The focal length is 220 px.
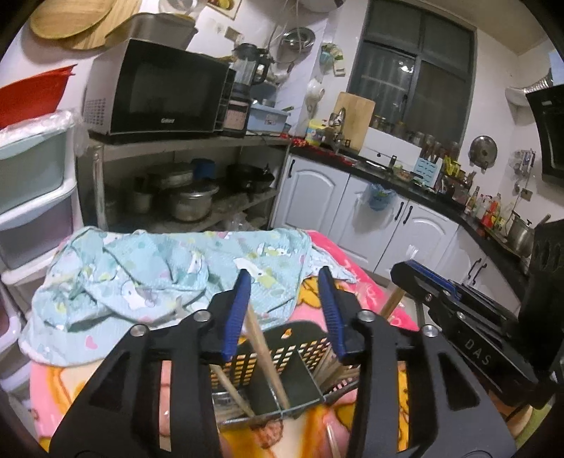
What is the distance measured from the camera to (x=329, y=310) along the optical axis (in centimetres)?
8.9

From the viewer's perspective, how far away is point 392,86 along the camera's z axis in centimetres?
151.2

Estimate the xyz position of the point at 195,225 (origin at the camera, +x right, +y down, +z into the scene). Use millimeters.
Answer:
(-351, 4, 839)

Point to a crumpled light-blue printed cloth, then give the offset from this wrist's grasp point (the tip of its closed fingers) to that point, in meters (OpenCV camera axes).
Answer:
[141,278], offset (-0.248, 0.061, 0.188)

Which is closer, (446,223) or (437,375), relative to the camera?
(437,375)

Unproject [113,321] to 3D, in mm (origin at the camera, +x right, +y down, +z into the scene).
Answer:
(-276, 160, 251)

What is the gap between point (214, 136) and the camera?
75.0 cm

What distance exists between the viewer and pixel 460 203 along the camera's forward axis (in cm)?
130.6

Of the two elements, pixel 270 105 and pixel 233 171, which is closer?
pixel 270 105

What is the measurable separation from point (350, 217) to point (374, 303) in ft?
3.139

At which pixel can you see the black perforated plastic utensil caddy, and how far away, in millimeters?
(300,356), 217 millimeters

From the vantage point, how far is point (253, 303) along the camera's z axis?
14.83 inches

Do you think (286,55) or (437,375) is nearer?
(437,375)

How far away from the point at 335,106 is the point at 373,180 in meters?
0.833

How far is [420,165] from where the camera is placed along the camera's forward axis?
58.43 inches

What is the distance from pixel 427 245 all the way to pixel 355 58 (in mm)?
1654

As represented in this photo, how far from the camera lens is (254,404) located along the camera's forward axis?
0.205 metres

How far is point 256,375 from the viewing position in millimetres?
205

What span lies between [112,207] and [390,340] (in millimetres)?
895
